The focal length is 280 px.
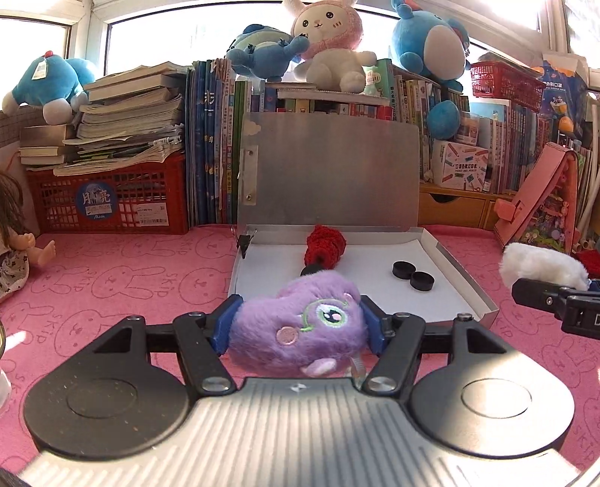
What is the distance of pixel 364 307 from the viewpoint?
0.130 m

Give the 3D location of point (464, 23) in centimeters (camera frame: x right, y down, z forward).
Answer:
(44.1, -57.0, 48.8)

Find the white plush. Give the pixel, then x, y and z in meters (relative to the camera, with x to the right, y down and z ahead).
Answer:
[540,264], at (0.166, 0.020, 0.140)

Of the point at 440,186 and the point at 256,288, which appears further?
the point at 440,186

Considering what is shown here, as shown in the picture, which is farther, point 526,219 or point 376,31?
point 376,31

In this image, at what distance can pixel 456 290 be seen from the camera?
338mm

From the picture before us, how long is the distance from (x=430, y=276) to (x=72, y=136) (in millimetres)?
637

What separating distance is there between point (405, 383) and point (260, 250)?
1.192 ft

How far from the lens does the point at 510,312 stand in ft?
0.978

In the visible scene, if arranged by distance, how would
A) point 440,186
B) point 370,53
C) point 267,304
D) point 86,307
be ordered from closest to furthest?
point 267,304, point 86,307, point 370,53, point 440,186

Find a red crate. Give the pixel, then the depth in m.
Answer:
[109, 200], 0.428 m

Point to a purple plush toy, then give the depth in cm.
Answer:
(300,330), 11.3 cm

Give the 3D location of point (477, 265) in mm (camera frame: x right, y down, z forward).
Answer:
(306, 51, 414)

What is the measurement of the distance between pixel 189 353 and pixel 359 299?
9.3cm

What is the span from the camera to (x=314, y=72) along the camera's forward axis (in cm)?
46.4

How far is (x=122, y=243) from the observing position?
41.5cm

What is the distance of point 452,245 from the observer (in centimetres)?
47.9

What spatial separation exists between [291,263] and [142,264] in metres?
0.220

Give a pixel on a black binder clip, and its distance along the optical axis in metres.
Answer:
(246, 240), 0.377 metres

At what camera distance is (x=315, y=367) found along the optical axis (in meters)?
0.104

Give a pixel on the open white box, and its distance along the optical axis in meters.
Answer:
[443,300], 0.322 meters

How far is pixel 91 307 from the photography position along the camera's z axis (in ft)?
0.863
